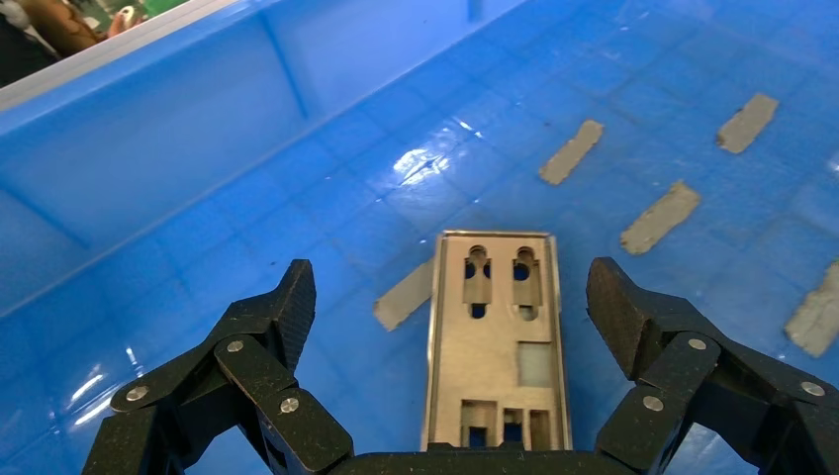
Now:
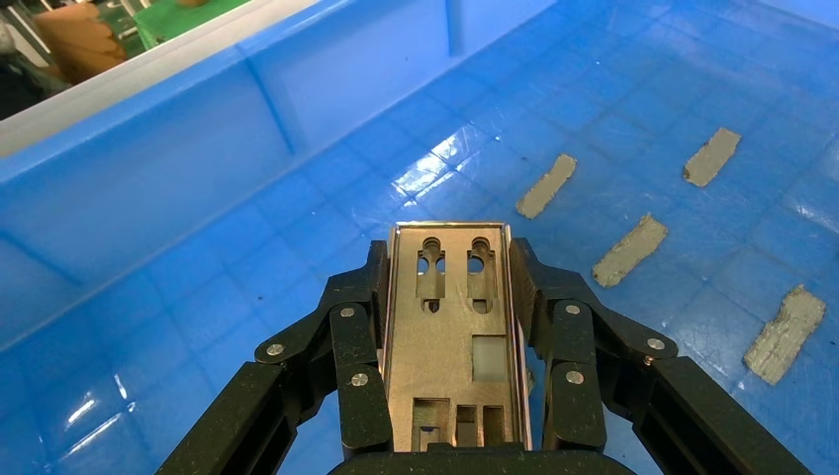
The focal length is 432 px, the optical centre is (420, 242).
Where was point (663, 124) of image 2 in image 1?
[694, 90]
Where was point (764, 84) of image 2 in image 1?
[803, 48]
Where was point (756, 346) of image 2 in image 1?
[797, 317]
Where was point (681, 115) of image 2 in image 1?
[713, 81]
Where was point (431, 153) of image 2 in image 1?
[450, 119]
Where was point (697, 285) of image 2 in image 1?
[732, 253]
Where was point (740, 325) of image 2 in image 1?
[780, 294]
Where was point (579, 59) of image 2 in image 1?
[604, 25]
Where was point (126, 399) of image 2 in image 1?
[134, 364]
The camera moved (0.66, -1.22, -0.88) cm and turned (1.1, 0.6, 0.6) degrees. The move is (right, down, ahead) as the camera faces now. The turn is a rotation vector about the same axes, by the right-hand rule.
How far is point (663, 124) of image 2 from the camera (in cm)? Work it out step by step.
In image 1: (694, 90)
Lens distortion: small
With the camera's turn undone = (694, 90) rotated by (-1.1, -0.6, -0.6) degrees = (684, 97)
Parallax in y = 97 - 124 = -27 px
Pixels from centre = 97 - 242 = -145 px
Depth = (focal length * move down - pixels from centre * move ahead) / parallax = (432 * (-1.22) - (-145) * (-0.88)) / (-27) = (-527.04 - 127.6) / (-27) = -654.64 / (-27) = 24.2 cm
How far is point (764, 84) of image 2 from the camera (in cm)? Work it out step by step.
In image 1: (803, 48)
Lens distortion: small
With the camera's turn undone = (803, 48) rotated by (-1.1, -0.6, -0.6) degrees = (790, 56)
Parallax in y = 56 - 84 = -28 px
Pixels from centre = 56 - 242 = -186 px
Depth = (focal length * move down - pixels from centre * move ahead) / parallax = (432 * (-1.22) - (-186) * (-0.88)) / (-28) = (-527.04 - 163.68) / (-28) = -690.72 / (-28) = 24.7 cm
